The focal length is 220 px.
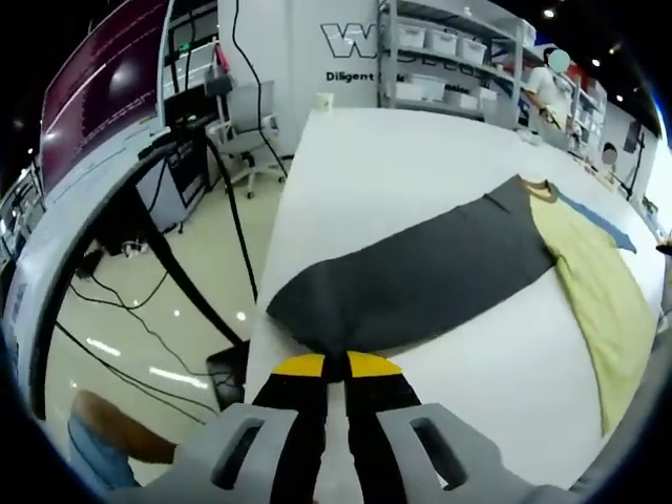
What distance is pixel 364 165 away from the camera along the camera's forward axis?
34.9 centimetres

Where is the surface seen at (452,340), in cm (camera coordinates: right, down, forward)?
(8.2, 6.5, 13.9)

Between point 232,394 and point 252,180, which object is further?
point 252,180

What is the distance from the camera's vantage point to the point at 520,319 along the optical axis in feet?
0.463

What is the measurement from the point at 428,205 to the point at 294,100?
248.0cm

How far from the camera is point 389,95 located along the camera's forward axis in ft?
5.779

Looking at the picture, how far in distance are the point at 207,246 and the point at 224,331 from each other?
1060 millimetres

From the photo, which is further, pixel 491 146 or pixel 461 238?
pixel 491 146

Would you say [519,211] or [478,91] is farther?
[478,91]

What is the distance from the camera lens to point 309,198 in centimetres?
27.8

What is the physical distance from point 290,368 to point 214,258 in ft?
4.764

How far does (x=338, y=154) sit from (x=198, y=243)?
1467mm

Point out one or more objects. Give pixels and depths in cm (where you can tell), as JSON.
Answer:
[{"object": "garment", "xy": [597, 305]}, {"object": "white tabletop", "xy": [400, 158], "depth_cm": 37.6}, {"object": "blue sleeve", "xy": [597, 222]}, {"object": "dark grey sleeve", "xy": [421, 278], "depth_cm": 18.1}]

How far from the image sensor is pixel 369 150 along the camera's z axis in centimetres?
40.3

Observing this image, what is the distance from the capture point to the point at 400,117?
0.697m

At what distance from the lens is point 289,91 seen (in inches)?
71.20

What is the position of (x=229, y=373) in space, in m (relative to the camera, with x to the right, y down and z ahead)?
(-0.433, 0.476, 0.699)

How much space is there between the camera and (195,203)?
1.687 meters
